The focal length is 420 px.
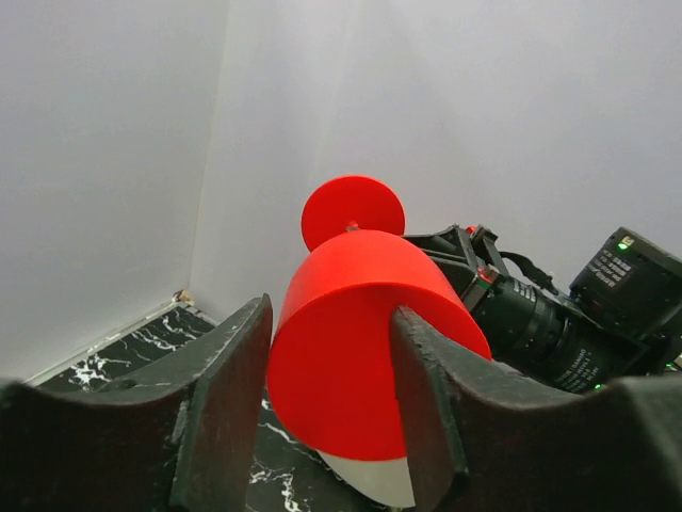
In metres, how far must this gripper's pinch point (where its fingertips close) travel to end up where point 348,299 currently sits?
0.015

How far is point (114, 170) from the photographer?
67.1cm

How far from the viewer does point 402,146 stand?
0.645m

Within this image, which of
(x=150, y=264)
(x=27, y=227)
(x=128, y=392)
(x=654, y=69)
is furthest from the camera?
(x=150, y=264)

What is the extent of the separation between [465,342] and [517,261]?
0.236 meters

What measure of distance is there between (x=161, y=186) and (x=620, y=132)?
0.728m

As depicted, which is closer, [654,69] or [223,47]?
[654,69]

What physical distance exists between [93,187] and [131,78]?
0.177m

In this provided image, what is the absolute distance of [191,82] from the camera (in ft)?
2.389

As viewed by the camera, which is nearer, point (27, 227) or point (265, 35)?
point (27, 227)

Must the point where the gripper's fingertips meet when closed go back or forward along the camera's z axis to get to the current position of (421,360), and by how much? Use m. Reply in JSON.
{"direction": "back", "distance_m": 0.048}

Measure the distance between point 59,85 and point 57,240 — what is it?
0.741ft

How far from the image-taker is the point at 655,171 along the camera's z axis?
20.31 inches

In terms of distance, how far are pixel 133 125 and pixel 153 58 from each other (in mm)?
109

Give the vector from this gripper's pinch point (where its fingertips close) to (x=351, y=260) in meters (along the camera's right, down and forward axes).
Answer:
(0.009, -0.018, 0.008)

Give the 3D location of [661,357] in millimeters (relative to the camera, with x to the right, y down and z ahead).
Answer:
(215, 65, 270)

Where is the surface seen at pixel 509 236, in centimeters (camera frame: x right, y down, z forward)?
(26.1, -3.3, 61.5)

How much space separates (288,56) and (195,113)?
0.687ft

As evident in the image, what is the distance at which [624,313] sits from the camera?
0.253m

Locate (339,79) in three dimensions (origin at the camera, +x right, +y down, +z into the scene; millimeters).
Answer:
(10, -283, 657)

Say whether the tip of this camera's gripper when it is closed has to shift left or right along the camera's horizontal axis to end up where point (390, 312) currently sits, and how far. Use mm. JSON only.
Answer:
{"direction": "right", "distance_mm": 21}

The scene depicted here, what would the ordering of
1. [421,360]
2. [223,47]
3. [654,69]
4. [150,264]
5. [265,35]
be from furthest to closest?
[150,264], [223,47], [265,35], [654,69], [421,360]

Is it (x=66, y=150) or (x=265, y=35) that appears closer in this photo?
(x=66, y=150)

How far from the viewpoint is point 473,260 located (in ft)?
0.875

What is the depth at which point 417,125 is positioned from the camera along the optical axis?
624mm

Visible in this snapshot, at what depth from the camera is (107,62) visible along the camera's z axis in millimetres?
585

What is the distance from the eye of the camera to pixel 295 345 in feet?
0.469
